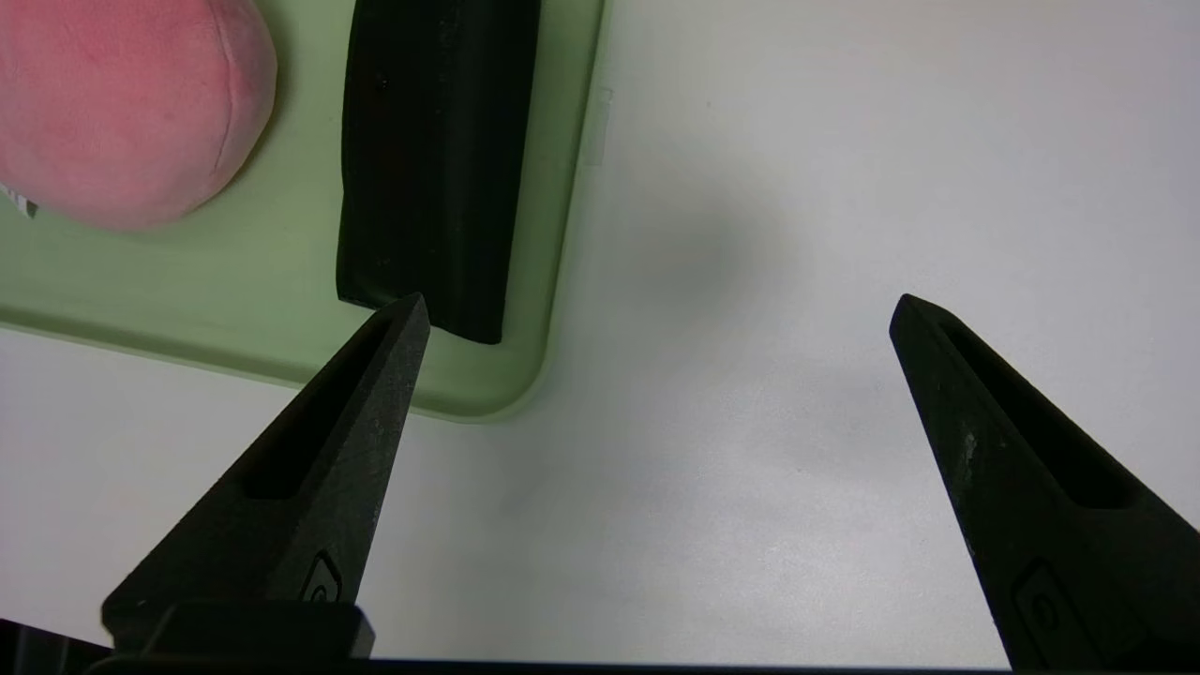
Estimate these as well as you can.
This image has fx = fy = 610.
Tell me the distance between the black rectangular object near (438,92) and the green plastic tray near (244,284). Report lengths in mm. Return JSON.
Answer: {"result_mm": 127}
